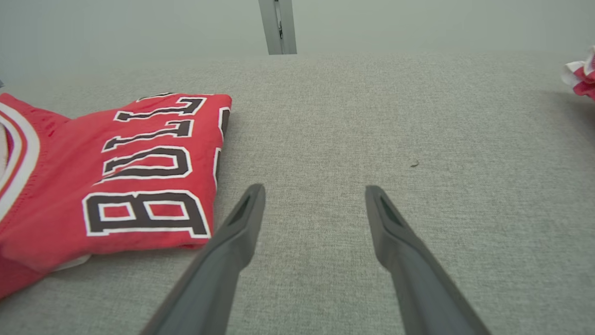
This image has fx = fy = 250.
Give me the depth of the spot at pixel (81, 199).
A. 76 millimetres B. 146 millimetres
=> B.
Is the spot at pixel (495, 133) set back farther from the camera than the spot at pixel (542, 219)?
A. Yes B. No
=> A.
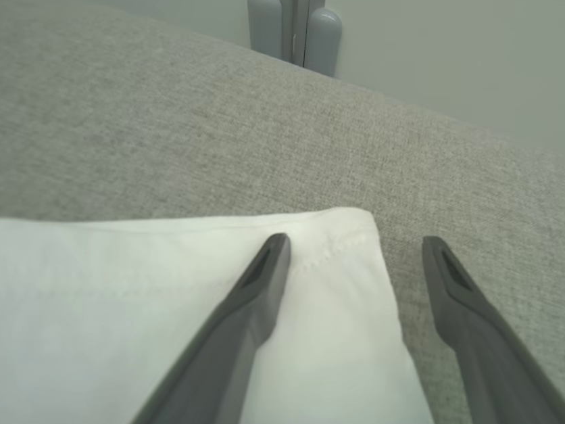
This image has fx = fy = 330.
Give me the depth of the spot at pixel (279, 145).
A. 254 millimetres B. 134 millimetres
=> B.
Is the spot at pixel (194, 87) set back farther from the camera than the spot at pixel (519, 218)?
A. Yes B. No
=> A.
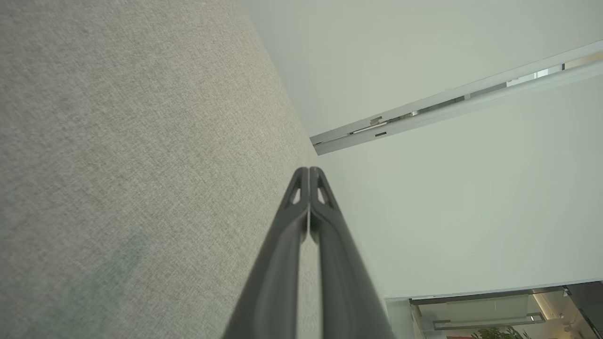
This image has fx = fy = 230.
Give me the depth of the spot at pixel (348, 179).
A. 486 millimetres B. 851 millimetres
=> B.
Is the spot at pixel (176, 15) set back farther from the camera than the spot at pixel (266, 138)?
A. Yes B. No
=> B.
